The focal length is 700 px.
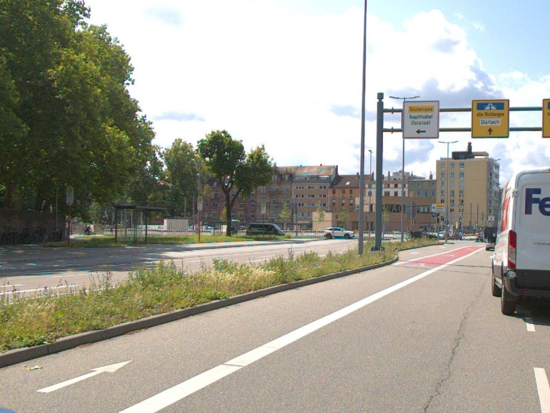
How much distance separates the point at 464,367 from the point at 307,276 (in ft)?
32.0

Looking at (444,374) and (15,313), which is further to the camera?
(15,313)

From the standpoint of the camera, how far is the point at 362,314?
11509mm

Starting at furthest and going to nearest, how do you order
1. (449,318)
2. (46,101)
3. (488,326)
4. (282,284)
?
(46,101), (282,284), (449,318), (488,326)

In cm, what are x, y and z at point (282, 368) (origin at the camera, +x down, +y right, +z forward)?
(157, 8, 713)

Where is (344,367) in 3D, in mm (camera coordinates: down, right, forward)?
(1594, 720, 7262)

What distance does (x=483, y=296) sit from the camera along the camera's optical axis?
15527mm

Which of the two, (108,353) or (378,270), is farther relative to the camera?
(378,270)

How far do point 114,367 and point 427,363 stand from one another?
3.31 m

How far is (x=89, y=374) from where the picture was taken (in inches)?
262

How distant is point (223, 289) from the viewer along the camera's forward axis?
505 inches

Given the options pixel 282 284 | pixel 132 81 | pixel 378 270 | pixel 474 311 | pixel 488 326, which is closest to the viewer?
pixel 488 326

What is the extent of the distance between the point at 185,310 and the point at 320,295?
4304 mm

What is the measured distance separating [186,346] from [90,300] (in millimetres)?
2613

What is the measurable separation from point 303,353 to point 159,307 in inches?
144

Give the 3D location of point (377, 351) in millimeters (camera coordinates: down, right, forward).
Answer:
(1652, 1221, 8339)

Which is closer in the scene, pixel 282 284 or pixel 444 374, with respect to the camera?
pixel 444 374

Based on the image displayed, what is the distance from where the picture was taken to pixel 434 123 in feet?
110

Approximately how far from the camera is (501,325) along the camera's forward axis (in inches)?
421

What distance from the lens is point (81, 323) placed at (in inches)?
341

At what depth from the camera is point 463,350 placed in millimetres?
8506

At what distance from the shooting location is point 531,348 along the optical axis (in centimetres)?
876

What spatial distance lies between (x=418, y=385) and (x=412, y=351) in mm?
1687
